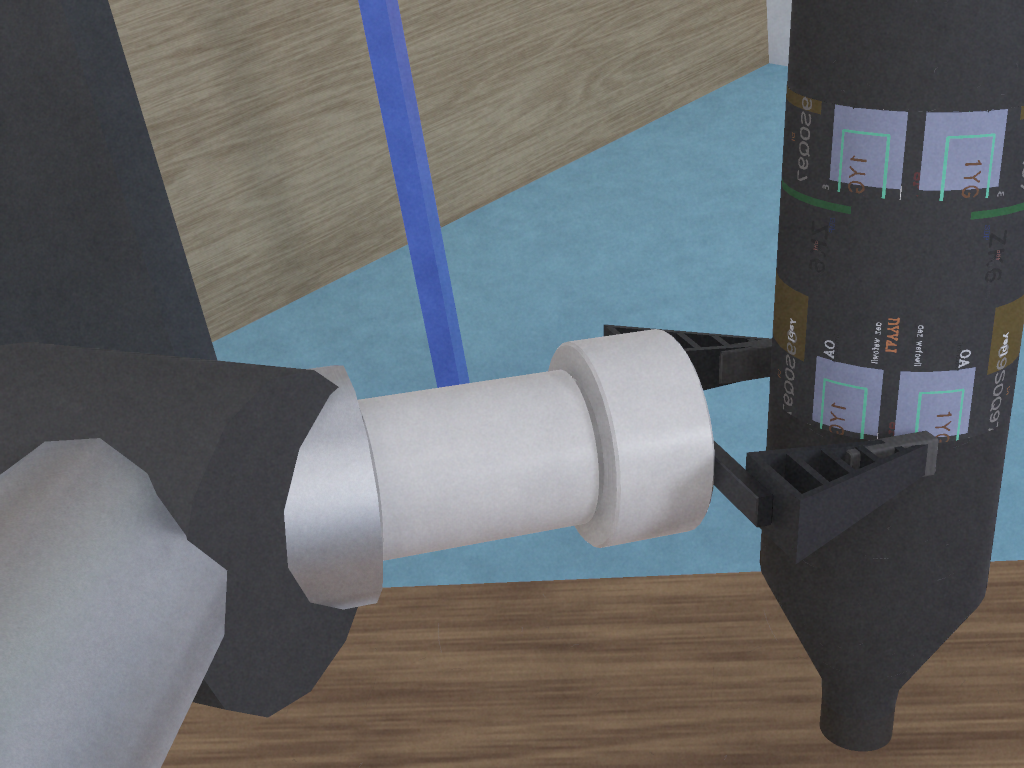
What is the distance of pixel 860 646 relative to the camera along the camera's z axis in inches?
19.50

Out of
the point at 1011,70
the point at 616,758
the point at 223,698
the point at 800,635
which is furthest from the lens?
the point at 616,758

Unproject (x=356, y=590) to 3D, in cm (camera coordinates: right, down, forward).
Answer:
(-4.9, 6.5, 41.2)

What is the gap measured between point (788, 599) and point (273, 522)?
0.216 metres

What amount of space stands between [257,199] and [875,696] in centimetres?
245.6

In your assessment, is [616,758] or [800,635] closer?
[800,635]

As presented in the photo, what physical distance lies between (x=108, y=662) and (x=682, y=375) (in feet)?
0.719

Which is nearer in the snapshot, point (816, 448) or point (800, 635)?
point (816, 448)

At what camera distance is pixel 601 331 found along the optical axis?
8.692 ft

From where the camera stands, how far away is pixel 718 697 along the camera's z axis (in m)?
0.655

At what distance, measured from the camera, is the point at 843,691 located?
0.529 m

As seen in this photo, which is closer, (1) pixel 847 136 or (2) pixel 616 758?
(1) pixel 847 136

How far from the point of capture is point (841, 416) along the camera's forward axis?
458 mm

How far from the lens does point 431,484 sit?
0.417 metres

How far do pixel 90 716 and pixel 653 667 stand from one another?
44.6cm

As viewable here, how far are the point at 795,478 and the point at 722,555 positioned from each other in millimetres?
1616

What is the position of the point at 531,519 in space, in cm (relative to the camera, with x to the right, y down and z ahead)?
(0.7, 4.5, 43.5)

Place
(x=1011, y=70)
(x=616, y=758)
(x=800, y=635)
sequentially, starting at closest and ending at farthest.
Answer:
(x=1011, y=70) < (x=800, y=635) < (x=616, y=758)

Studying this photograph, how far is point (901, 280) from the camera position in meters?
0.430

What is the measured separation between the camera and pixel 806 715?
636 mm

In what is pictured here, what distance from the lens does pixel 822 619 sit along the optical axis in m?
0.492

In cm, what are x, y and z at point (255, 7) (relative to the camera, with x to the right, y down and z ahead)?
(-52.7, -77.3, 267.8)

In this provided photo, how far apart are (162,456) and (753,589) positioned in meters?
0.436
